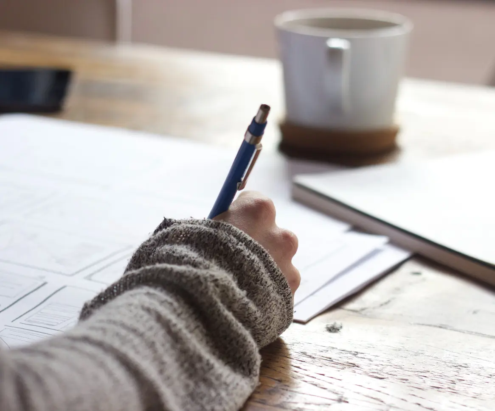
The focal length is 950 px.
estimated 3D distance, the pen barrel at (232,179) to the spot at (491,248)	148 millimeters
lens-to-blue ballpoint pen distance	443 millimeters
distance between the wooden coaster at (338,144) and the blue ballpoint pen at (242,162)	235 millimeters
the spot at (197,321) distance from the mug rim at (344,13)	387 millimeters
est. distance the pen clip at (249,168) to the white ceramic mug at (342,66)	207 millimeters
